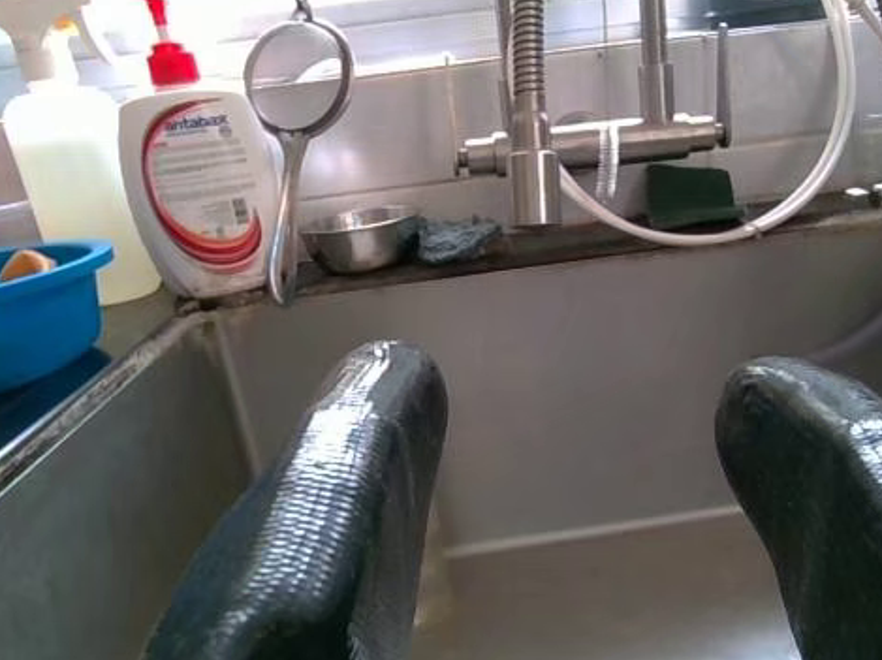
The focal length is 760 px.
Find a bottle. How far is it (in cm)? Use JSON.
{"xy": [63, 128], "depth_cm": 47.8}
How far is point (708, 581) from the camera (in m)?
0.529
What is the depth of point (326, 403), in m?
0.078
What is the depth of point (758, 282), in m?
0.533
